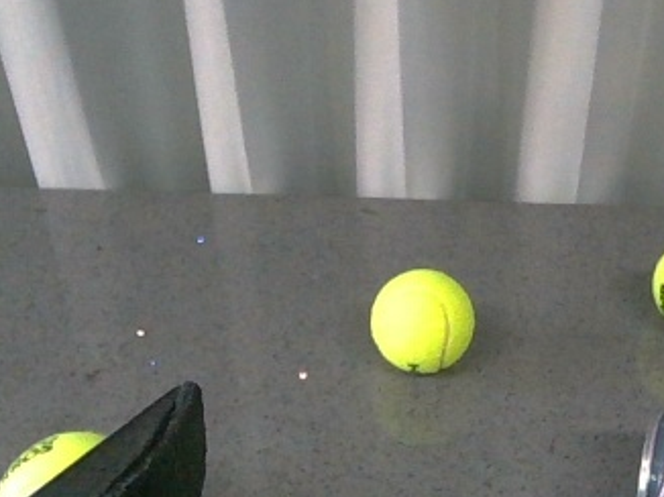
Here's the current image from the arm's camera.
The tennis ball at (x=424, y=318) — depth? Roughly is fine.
approx. 50 cm
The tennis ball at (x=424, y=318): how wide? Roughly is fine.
approx. 6 cm
